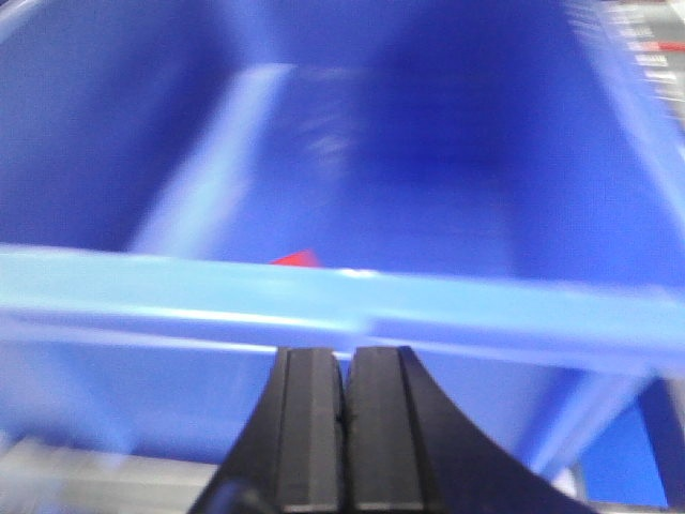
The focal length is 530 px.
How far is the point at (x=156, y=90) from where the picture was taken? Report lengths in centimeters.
Approximately 47.3 centimeters.
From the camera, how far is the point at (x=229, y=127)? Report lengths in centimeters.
I'd say 51.5 centimeters.
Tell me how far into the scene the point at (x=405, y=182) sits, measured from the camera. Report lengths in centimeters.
It's 45.5 centimeters away.
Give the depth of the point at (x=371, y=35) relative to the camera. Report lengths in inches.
Around 21.8 inches.
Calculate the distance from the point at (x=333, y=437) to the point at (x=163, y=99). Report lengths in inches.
It's about 18.0 inches.
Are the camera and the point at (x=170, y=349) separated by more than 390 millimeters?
no
